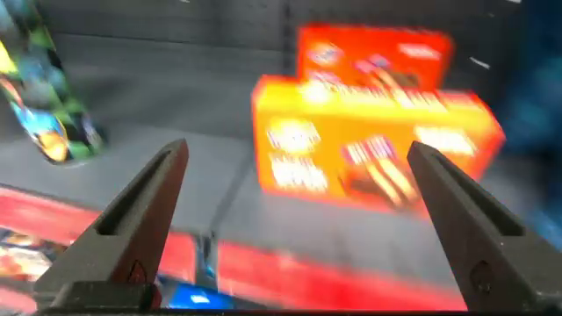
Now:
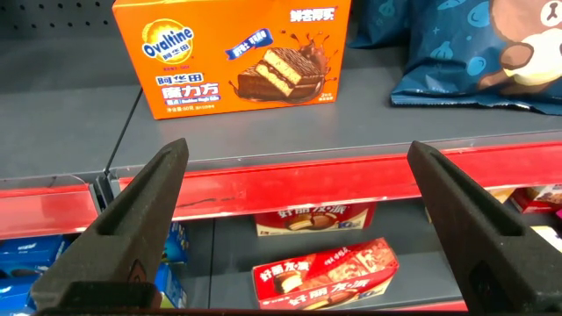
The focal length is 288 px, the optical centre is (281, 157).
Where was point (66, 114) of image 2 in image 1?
[191, 162]
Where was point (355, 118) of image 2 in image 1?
hidden
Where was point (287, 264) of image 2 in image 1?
out of view
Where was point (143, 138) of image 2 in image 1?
[246, 207]
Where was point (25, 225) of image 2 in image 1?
hidden
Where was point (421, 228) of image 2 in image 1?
out of view
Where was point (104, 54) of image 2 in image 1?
[233, 107]
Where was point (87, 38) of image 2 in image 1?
[222, 86]
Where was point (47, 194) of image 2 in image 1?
hidden
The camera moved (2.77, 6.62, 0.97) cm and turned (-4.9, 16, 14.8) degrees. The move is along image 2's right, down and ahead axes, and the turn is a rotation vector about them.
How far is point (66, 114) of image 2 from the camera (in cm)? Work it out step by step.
In image 1: (191, 162)
Lens distortion: small
With the camera's turn undone = (191, 162) rotated by (4.9, -16, -14.8) degrees = (94, 174)
Parallax in y = 174 - 114 = 60 px
Pixels from centre = 174 - 157 = 17 px
Depth = (focal length × move down - pixels from centre × move ahead) / parallax = (288 × 6.62 - 17 × 0.97) / 60 = (1906.56 - 16.49) / 60 = 1890.07 / 60 = 31.5 cm
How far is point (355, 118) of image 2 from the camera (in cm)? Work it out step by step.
In image 1: hidden, so can't triangulate
Estimated depth ≈ 30.5 cm
